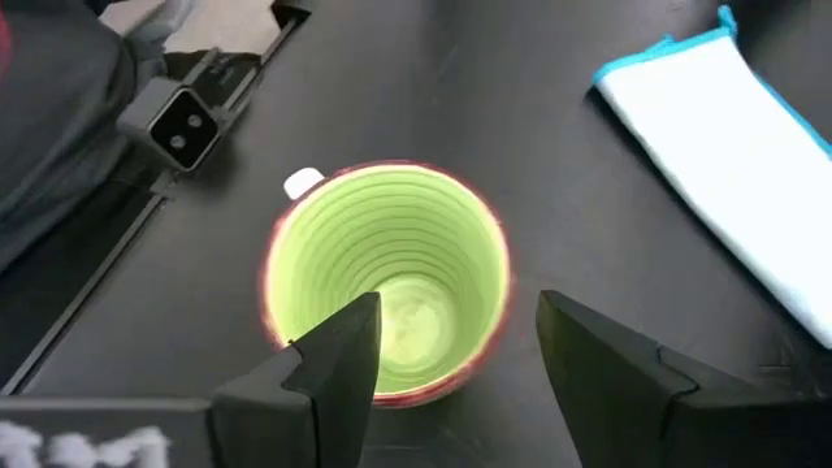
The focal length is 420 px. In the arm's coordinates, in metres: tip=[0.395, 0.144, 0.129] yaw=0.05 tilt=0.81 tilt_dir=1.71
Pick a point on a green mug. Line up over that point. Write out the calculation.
Green mug: at (385, 229)
Spot straight below the gripper: (463, 376)
Offset right in the picture: about -0.031 m
Offset up in the picture: about 0.053 m
Picture right, in the arm's axes = (cos(yaw), sin(yaw)) = (cos(0.05), sin(0.05)) = (0.999, 0.050)
Picture up, in the arm's axes = (-sin(yaw), cos(yaw)) = (-0.050, 0.999)
Move = offset right * picture right + offset up * picture up = -0.031 * (0.999, 0.050) + 0.053 * (-0.050, 0.999) = (-0.034, 0.051) m
Target = tip + move = (0.395, 0.144) + (-0.034, 0.051) = (0.361, 0.195) m
Length of the move = sqrt((-0.034)^2 + 0.051^2) = 0.061 m
Lined up already (within 0.02 m)? 0.061 >= 0.02, so no
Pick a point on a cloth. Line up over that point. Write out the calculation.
Cloth: at (737, 151)
Spot straight below the gripper: (463, 376)
Offset right in the picture: about 0.175 m
Offset up in the picture: about 0.126 m
Picture right, in the arm's axes = (cos(yaw), sin(yaw)) = (cos(0.05), sin(0.05)) = (0.999, 0.050)
Picture up, in the arm's axes = (-sin(yaw), cos(yaw)) = (-0.050, 0.999)
Move = offset right * picture right + offset up * picture up = 0.175 * (0.999, 0.050) + 0.126 * (-0.050, 0.999) = (0.169, 0.135) m
Target = tip + move = (0.395, 0.144) + (0.169, 0.135) = (0.564, 0.279) m
Length of the move = sqrt(0.169^2 + 0.135^2) = 0.216 m
Lined up already (within 0.02 m)? 0.216 >= 0.02, so no
